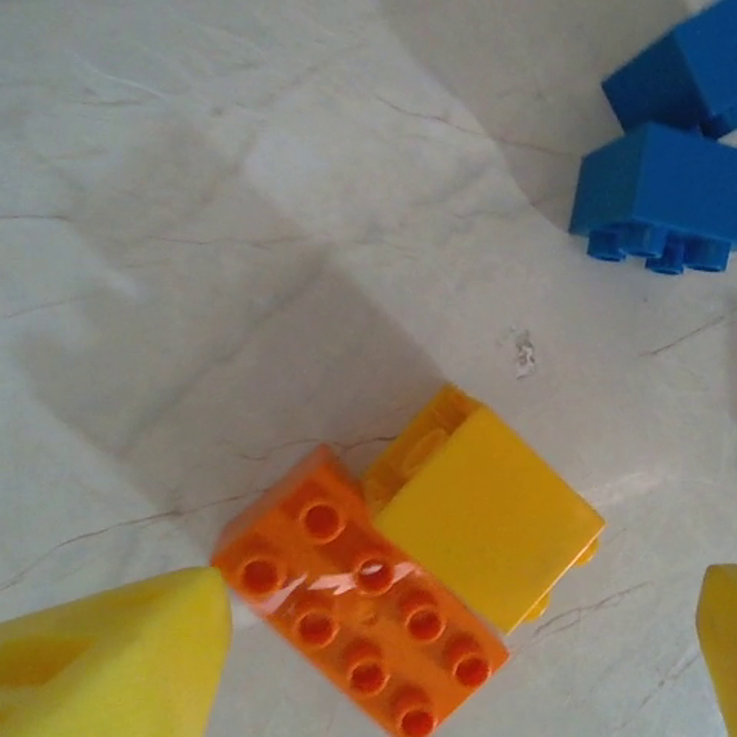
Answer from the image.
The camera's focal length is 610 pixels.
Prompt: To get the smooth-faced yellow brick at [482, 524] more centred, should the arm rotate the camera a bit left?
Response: no

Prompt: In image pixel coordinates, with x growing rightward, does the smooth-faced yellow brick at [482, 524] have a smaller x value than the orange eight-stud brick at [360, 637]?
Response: no

